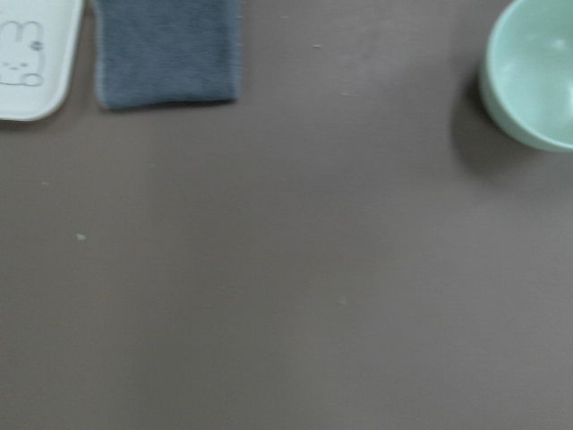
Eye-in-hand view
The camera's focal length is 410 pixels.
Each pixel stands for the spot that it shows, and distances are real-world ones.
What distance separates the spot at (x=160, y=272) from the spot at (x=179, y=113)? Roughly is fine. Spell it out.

Fourteen centimetres.

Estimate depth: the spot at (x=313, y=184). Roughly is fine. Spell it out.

Thirty-six centimetres.

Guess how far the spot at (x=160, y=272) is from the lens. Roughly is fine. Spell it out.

Thirty-five centimetres.

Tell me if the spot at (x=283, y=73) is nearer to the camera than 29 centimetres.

Nope.

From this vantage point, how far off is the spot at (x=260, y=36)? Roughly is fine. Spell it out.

Thirty-eight centimetres.

